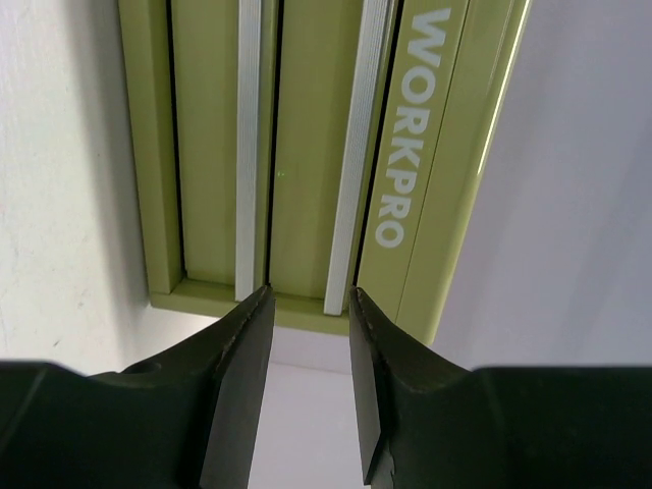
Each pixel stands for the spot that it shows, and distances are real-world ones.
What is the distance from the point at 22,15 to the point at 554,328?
0.73m

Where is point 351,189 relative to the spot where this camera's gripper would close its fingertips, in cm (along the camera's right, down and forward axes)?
(2.1, -5.2, 8.5)

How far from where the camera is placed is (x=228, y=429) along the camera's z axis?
0.08 meters

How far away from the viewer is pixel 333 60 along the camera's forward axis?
0.690 ft

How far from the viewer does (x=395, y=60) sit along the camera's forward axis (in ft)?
0.66

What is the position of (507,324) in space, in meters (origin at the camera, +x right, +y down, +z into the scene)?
(0.299, 0.122, 0.654)

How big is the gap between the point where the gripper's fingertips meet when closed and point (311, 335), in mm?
570

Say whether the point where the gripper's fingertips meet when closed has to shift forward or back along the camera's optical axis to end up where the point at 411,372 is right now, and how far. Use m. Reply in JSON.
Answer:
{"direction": "back", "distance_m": 0.076}

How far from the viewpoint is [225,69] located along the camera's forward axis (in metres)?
0.22

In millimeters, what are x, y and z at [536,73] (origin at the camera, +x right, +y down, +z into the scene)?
(263, -222, 495)

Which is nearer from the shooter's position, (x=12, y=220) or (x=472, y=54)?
(x=12, y=220)

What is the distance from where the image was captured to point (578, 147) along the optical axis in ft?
1.73

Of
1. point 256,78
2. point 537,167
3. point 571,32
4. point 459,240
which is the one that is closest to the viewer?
point 256,78

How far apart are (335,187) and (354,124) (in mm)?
40

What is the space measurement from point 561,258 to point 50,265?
0.64 metres

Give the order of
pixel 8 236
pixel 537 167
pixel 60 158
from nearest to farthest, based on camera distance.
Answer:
1. pixel 8 236
2. pixel 60 158
3. pixel 537 167

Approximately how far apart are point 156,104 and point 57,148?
63 mm

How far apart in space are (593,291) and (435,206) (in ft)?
1.73

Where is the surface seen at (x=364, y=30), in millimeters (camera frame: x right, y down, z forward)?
(19, -109, 196)

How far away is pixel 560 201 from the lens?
55.9 centimetres

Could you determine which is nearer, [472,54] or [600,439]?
[600,439]

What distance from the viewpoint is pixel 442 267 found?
25.1cm

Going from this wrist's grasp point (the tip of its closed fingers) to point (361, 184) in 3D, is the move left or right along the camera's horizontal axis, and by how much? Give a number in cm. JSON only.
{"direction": "right", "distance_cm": 2.7}

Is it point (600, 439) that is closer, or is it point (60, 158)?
point (600, 439)

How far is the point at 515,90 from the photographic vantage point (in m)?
0.51

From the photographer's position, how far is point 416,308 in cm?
26.5

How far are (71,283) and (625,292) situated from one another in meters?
0.72
